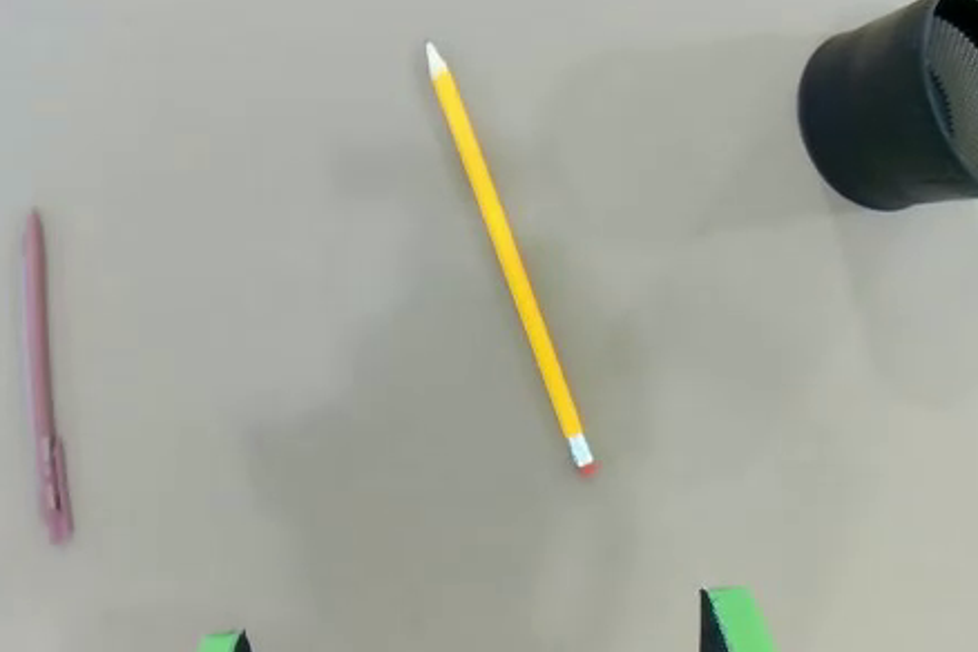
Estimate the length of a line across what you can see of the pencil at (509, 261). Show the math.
Physical size ≈ 18.5 cm
Endpoints: (428, 43), (589, 474)
Size in the image = √((589 − 428)² + (474 − 43)²) = 460 px
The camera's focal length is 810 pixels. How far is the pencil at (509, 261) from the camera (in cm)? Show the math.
Distance = focal length × physical size ÷ size in the image = 810 × 18.5 ÷ 460 = 32.6 cm
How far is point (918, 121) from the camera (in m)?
0.231
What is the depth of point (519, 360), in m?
0.325
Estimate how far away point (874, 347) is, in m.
0.331
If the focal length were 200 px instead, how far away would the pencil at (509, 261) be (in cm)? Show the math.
Distance = focal length × physical size ÷ size in the image = 200 × 18.5 ÷ 460 = 8.0 cm
